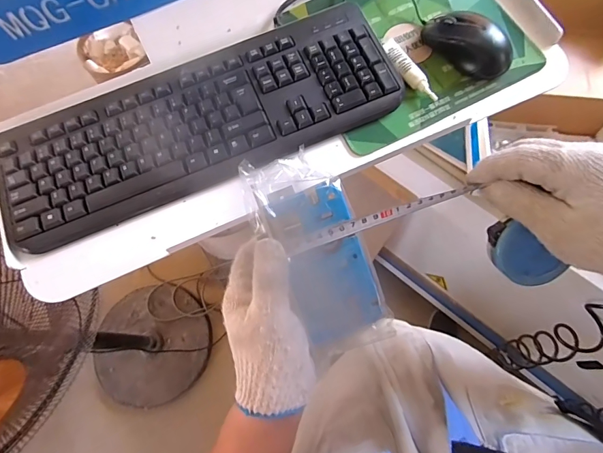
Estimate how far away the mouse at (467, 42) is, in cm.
44.3
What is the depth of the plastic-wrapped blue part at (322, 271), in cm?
33.4
